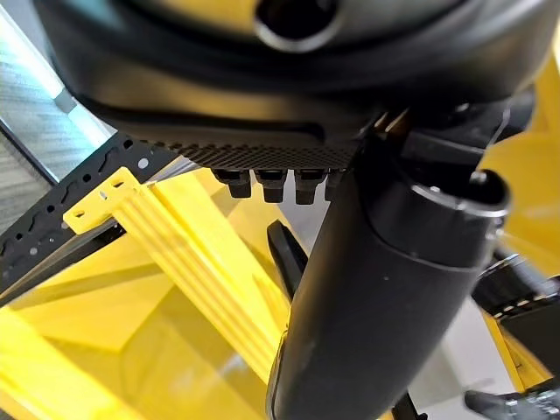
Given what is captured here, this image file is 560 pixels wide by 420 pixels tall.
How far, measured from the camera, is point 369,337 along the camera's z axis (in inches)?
2.96

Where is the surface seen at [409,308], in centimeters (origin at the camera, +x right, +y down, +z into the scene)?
(3.0, 2.2, 6.7)

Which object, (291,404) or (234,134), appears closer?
(234,134)

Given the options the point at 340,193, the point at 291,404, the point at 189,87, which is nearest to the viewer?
the point at 189,87

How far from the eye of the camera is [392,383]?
8.1cm

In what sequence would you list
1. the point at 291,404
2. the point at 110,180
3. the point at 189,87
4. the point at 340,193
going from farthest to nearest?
the point at 110,180 > the point at 291,404 > the point at 340,193 > the point at 189,87

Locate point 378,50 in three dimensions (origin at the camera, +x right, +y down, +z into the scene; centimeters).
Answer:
(1.5, -2.8, 4.4)

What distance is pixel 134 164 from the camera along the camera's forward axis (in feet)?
0.916

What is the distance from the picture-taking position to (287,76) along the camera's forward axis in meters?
0.047

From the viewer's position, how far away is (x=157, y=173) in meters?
0.278

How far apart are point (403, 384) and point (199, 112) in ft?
0.309

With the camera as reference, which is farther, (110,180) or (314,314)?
(110,180)

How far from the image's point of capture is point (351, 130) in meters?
0.059

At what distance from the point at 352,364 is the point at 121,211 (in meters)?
0.293

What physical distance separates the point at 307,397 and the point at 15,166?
4.122 feet

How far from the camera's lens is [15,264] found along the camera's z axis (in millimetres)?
328

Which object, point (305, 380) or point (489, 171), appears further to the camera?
point (305, 380)

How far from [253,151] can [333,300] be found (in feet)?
0.157

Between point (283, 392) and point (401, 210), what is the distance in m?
0.085

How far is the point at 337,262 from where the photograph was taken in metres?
0.072

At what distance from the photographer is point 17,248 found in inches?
12.91

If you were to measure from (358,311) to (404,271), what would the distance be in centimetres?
1.9

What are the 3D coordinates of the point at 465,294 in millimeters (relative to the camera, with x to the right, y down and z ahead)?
(44, 18, 67)
